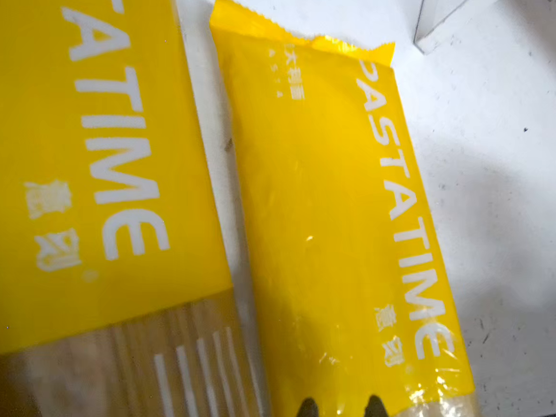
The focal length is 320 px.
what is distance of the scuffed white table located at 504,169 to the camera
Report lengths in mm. 231
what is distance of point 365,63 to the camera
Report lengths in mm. 156
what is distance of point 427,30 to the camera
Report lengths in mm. 223
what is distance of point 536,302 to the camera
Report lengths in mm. 214
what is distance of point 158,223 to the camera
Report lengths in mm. 106
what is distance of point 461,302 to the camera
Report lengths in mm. 183
